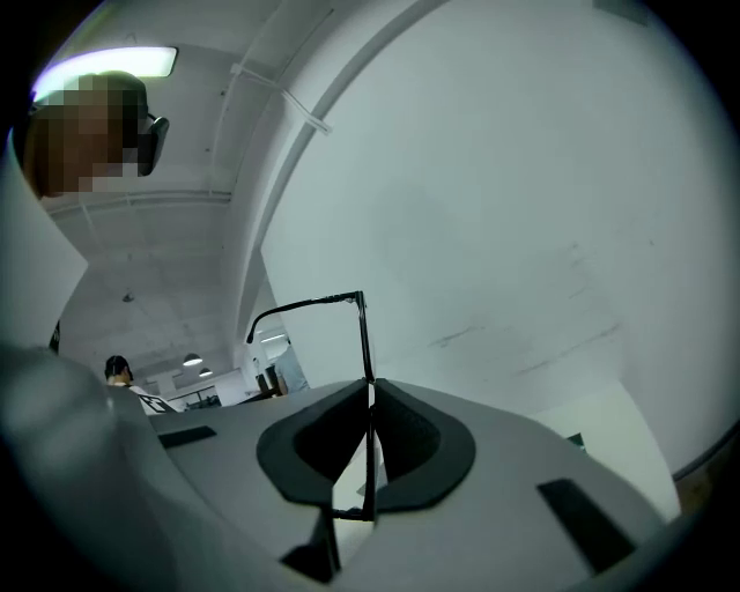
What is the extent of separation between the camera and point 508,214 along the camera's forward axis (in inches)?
12.78

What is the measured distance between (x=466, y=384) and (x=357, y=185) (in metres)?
0.758

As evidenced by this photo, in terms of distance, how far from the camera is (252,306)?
234.4 centimetres

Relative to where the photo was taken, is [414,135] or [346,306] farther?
[346,306]

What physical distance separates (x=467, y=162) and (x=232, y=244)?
8.944ft

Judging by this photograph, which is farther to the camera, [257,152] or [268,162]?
[257,152]

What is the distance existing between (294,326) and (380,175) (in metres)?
0.998

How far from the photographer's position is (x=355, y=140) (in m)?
0.556

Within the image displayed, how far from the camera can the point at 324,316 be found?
83.2 cm

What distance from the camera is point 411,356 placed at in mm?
549

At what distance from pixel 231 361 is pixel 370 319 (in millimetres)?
5948

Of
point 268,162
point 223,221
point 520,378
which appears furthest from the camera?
point 223,221

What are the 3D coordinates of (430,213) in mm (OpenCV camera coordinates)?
(163, -225, 445)

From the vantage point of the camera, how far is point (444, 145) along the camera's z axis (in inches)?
14.81

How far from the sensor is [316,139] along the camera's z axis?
2.296ft

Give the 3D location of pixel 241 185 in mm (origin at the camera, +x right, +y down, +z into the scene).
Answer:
(-1514, -1261, 1540)

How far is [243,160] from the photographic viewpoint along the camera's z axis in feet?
4.775

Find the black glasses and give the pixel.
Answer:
[364,347]
